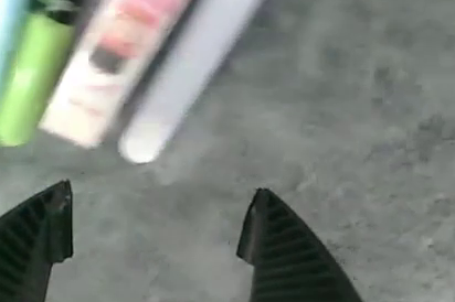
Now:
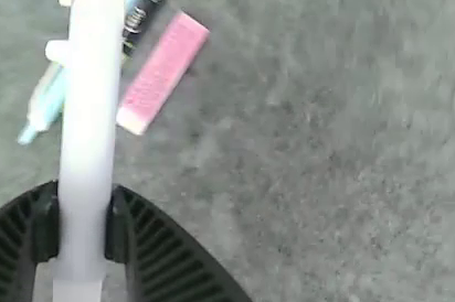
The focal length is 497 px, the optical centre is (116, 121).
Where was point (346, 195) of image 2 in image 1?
[448, 183]
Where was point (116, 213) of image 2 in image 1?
on the gripper
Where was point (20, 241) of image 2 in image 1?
on the gripper
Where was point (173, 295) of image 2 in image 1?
on the gripper
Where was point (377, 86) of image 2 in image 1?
out of view
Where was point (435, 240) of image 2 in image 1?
out of view
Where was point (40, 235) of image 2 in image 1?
on the gripper
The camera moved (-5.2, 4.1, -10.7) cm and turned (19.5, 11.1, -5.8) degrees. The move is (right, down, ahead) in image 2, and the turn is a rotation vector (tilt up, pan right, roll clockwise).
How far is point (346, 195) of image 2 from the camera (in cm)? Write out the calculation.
In image 1: (448, 183)
Lens distortion: small
Corrected for the turn = (448, 183) rotated by (-19.5, -11.1, 5.8) degrees = (335, 383)
Parallax in y = 383 - 195 = 188 px
Pixels from centre = 383 - 121 = 262 px
Depth = (focal length * move down - pixels from centre * move ahead) / parallax = (497 * 4.1 - 262 * (-10.7)) / 188 = (2037.7 - (-2803.4)) / 188 = 4841.1 / 188 = 25.8 cm
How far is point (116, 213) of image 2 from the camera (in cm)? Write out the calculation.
In image 1: it moves with the camera, so can't triangulate
Depth ≈ 12.1 cm
